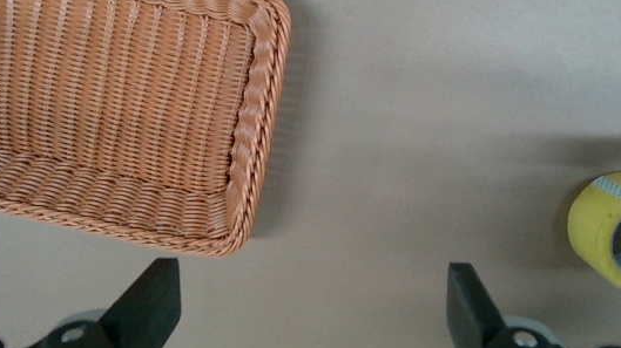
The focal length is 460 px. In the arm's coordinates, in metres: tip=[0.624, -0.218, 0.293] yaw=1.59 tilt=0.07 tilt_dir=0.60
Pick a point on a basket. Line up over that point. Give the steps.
Basket: pixel (245, 156)
Spot straight below the gripper: (321, 135)
Gap right in the image ≈ -0.071 m
Gap up in the image ≈ -0.012 m
Image right, in the arm's axes = (cos(yaw), sin(yaw)) = (cos(1.59), sin(1.59)) = (-0.019, 1.000)
Image up, in the arm's axes = (-sin(yaw), cos(yaw)) = (-1.000, -0.019)
Move = gap right × image right + gap up × image up = -0.071 × (-0.019, 1.000) + (-0.012) × (-1.000, -0.019) = (0.013, -0.071) m
Target = tip + move = (0.624, -0.218) + (0.013, -0.071) = (0.637, -0.289) m
Length of the move = √(0.013² + (-0.071)²) = 0.072 m
Lined up to begin with (within 0.02 m)? 0.072 ≥ 0.02, so no
